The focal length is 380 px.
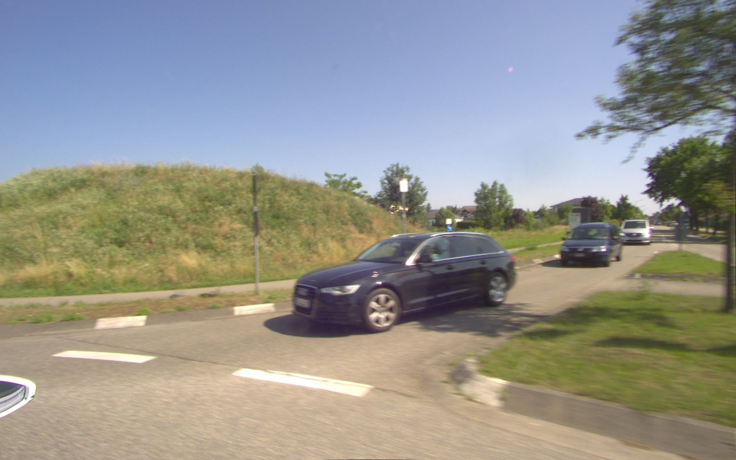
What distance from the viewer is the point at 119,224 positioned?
1459 cm

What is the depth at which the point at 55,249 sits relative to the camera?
12.9 meters

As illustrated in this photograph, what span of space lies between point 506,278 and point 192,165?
16864 millimetres

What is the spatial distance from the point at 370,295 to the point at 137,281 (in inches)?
364

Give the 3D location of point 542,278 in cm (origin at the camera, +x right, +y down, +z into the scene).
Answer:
(528, 122, 1144)

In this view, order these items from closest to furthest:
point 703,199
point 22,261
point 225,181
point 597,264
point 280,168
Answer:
1. point 22,261
2. point 597,264
3. point 225,181
4. point 280,168
5. point 703,199

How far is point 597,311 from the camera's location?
609cm

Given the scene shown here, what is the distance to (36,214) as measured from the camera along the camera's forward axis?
15331 millimetres

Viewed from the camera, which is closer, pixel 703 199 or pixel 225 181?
pixel 225 181

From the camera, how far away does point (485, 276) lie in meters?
7.21

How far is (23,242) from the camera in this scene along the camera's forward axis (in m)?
13.7

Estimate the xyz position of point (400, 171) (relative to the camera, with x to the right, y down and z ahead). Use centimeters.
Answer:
(309, -603, 3595)

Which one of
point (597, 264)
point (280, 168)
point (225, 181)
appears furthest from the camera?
point (280, 168)

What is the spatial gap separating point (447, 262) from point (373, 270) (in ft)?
5.18

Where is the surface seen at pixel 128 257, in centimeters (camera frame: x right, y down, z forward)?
(-826, 67, 1297)

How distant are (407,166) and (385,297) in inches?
1199

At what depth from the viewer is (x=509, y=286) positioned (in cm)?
768

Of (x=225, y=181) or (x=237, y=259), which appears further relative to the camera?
(x=225, y=181)

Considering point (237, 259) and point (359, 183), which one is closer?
point (237, 259)

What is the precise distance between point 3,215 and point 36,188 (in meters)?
2.50

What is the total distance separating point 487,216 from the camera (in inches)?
1624

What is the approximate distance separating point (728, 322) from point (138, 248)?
1579 cm

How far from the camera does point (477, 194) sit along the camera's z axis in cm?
4165
